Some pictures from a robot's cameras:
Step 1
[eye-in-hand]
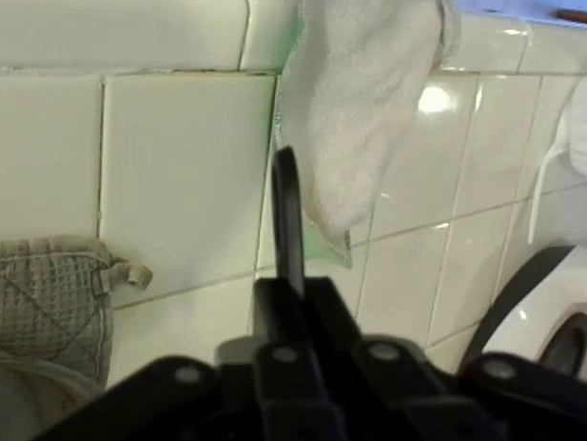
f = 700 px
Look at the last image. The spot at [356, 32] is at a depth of 15.4 inches.
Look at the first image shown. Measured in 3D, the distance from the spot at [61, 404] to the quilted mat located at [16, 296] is 2.2 inches.
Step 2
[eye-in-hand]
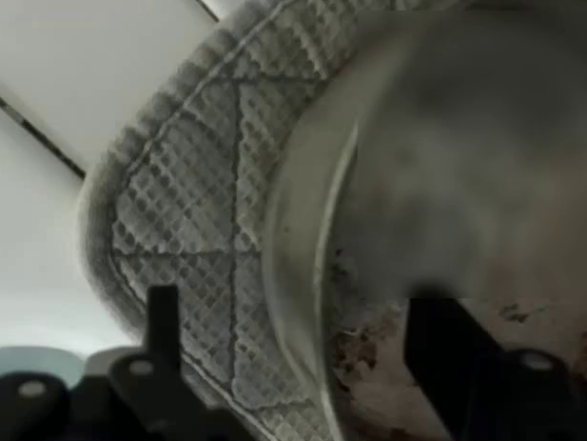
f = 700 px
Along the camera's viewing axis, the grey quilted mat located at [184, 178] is 7.2 inches out.
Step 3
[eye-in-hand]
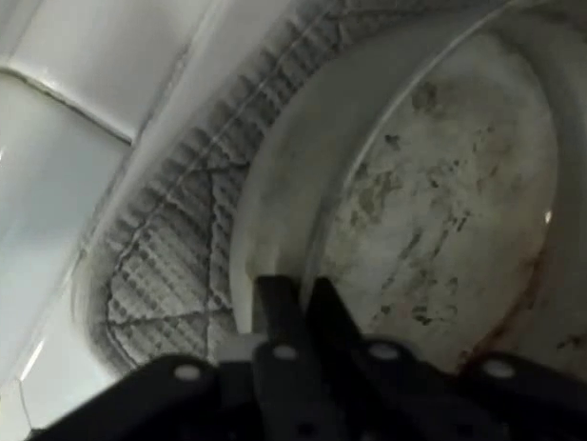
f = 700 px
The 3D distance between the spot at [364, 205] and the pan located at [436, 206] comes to 1.1 inches.
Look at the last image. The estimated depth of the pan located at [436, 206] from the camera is 9.7 inches.
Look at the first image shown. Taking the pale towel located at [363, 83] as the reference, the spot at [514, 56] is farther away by 6.2 inches.
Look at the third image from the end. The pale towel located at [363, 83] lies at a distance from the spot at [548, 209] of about 14.8 inches.
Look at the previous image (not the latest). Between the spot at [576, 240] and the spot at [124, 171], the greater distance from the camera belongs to the spot at [576, 240].
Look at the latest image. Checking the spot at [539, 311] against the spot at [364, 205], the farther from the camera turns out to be the spot at [539, 311].
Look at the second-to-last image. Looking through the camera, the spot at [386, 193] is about 8.3 inches away.
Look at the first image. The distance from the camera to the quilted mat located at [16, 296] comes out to 10.5 inches.
